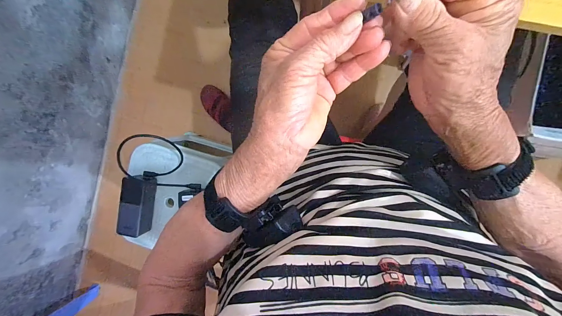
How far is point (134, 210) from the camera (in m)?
0.534
